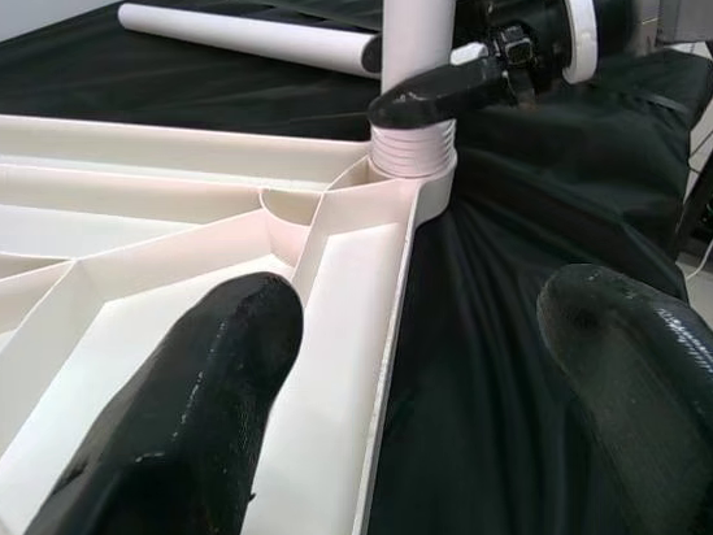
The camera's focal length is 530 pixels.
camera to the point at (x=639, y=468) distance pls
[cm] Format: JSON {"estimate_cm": 7.1}
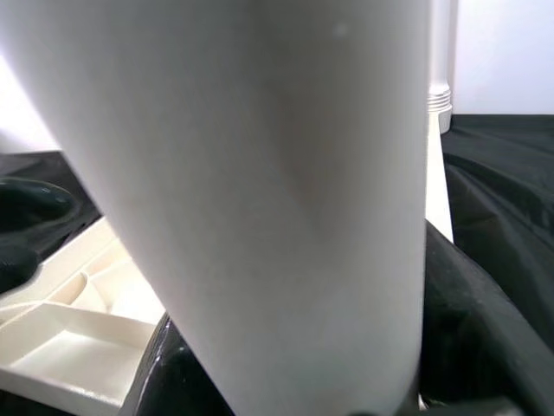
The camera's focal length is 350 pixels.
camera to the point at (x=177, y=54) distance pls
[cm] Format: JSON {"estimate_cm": 3.7}
